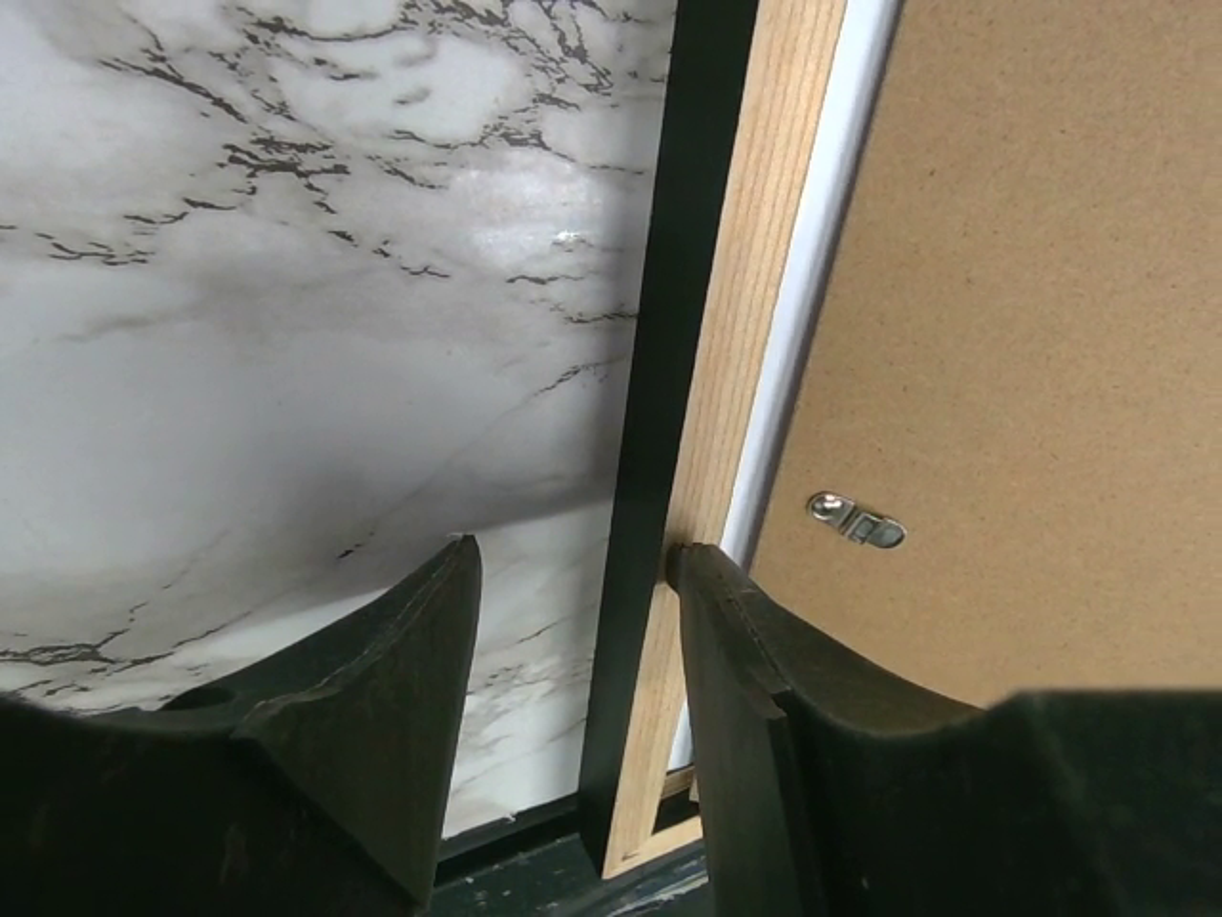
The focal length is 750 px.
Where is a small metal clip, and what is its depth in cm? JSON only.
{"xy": [863, 526], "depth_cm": 17.2}
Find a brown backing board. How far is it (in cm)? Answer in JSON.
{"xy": [1012, 392], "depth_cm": 14.8}
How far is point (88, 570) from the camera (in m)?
0.12
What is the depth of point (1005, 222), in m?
0.13
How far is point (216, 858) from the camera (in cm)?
5.4
